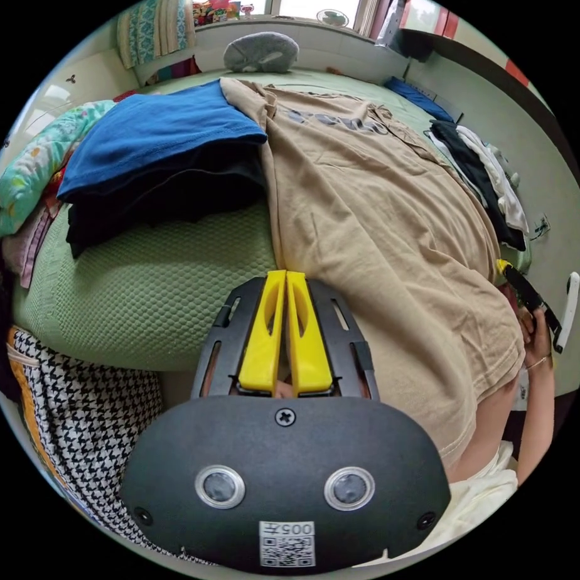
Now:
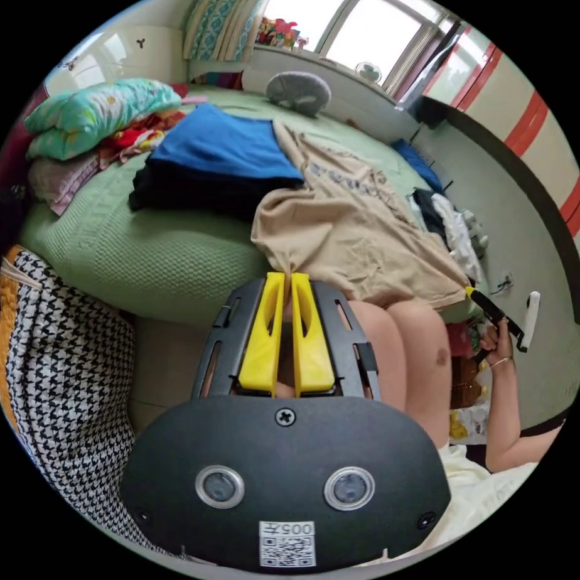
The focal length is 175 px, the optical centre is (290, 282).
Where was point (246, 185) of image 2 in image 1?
[173, 170]
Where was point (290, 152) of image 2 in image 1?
[241, 102]
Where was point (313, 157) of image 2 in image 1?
[290, 104]
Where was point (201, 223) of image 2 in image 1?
[137, 248]
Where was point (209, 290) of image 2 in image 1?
[170, 343]
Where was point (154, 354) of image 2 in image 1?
[177, 376]
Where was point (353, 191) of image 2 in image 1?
[357, 132]
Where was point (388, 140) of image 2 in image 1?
[379, 81]
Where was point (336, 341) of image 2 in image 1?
moved
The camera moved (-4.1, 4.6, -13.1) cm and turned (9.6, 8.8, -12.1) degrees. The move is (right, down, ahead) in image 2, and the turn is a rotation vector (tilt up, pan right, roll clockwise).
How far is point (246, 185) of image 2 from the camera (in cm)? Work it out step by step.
In image 1: (173, 170)
Lens distortion: too large to triangulate
Estimated depth ~ 26.1 cm
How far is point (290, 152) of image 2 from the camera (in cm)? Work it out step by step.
In image 1: (241, 102)
Lens distortion: too large to triangulate
Estimated depth ~ 31.0 cm
